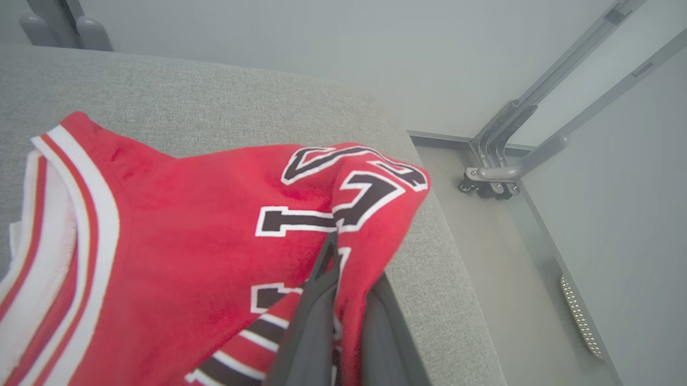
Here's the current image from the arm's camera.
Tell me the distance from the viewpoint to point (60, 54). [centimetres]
approx. 21.0 cm
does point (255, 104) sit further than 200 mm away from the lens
yes
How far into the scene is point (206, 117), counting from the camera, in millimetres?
approx. 221 mm
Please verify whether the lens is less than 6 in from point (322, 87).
no
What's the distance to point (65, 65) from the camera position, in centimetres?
approx. 20.4 cm
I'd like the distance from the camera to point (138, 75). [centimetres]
approx. 22.3 cm
